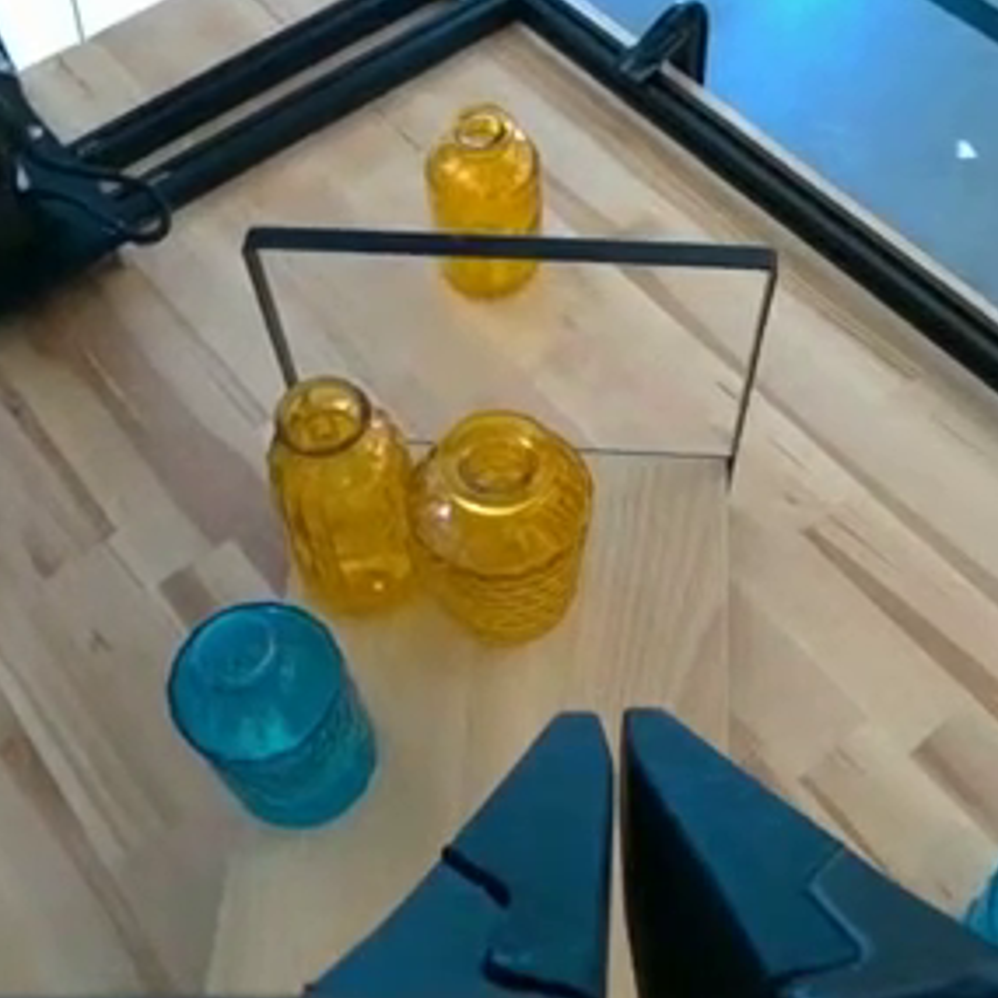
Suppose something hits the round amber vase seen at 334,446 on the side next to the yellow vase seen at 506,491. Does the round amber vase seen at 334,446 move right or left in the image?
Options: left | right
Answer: left
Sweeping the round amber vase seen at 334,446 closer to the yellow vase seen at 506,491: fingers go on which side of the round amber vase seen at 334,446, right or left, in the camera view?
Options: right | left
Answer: left
